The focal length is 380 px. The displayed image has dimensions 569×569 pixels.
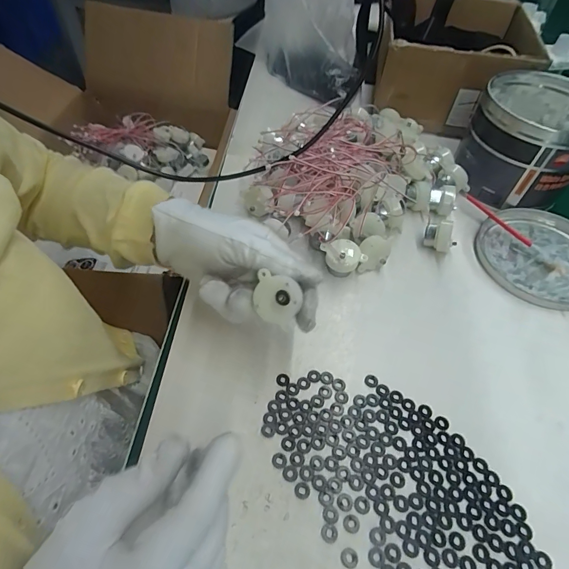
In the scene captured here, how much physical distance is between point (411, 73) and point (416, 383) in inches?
15.65

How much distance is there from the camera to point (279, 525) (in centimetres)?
24.2

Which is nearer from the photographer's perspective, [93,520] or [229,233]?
[93,520]

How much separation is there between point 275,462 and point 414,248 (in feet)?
0.846

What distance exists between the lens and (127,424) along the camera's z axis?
0.327 metres

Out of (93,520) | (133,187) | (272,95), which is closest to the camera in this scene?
(93,520)

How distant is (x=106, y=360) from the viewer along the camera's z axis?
0.930 feet

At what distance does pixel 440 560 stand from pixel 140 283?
421mm

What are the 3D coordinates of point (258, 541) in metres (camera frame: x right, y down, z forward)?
(-0.017, 0.163, 0.235)

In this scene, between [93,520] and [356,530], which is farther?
[356,530]

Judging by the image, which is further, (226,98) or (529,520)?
(226,98)

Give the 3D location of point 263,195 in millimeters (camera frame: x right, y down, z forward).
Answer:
(-22, -91, 394)

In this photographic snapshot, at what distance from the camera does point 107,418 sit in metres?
0.295

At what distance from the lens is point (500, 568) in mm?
236

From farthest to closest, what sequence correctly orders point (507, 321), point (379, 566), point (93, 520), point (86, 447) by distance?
point (507, 321) → point (86, 447) → point (379, 566) → point (93, 520)

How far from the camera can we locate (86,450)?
0.264 m

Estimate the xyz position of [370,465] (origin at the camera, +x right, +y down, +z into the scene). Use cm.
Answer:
(6.1, 13.0, 26.8)

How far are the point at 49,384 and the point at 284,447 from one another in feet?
0.528

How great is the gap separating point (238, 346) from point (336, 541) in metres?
0.154

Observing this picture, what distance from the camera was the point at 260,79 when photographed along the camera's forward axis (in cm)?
62.8

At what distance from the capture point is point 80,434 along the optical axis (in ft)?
0.850

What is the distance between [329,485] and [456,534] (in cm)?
8.6

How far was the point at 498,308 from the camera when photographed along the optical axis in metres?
0.361
